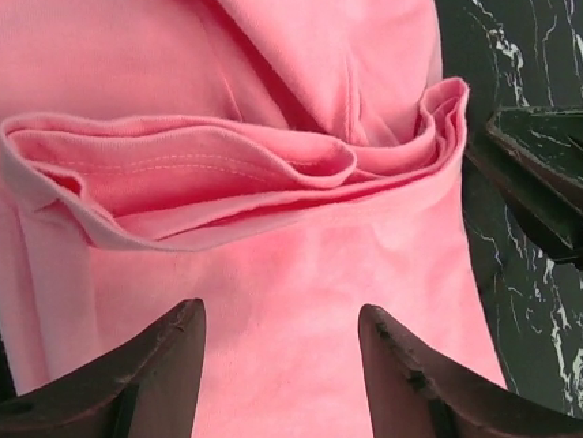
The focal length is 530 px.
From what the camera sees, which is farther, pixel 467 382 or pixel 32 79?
pixel 32 79

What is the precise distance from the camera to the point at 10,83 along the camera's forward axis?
0.515 ft

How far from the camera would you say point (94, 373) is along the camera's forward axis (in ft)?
0.309

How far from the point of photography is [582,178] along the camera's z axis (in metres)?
0.231

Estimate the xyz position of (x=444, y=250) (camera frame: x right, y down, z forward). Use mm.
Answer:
(75, 16, 260)

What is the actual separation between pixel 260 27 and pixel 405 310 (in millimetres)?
136

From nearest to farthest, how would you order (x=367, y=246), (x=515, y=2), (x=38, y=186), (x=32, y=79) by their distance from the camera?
1. (x=38, y=186)
2. (x=32, y=79)
3. (x=367, y=246)
4. (x=515, y=2)

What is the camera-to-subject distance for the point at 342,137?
19.4 centimetres

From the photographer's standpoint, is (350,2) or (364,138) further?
(350,2)

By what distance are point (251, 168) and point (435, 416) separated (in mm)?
102

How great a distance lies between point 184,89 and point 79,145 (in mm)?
56

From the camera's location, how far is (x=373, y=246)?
0.225m

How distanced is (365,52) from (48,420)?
0.642ft

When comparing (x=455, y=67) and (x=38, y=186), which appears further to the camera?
(x=455, y=67)

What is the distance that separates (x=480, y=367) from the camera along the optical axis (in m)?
0.261

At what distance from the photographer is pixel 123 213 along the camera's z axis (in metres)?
0.158

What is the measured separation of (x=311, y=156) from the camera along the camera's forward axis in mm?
171

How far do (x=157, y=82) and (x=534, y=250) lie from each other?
0.270 metres

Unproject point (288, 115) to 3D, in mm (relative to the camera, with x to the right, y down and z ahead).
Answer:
(-1, -38, 199)

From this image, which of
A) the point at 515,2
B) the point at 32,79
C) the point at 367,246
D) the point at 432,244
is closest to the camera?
the point at 32,79

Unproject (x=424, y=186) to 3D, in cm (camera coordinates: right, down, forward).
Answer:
(5.1, -1.2, 20.5)

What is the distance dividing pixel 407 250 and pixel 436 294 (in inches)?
1.15

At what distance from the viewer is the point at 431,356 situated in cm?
10.6
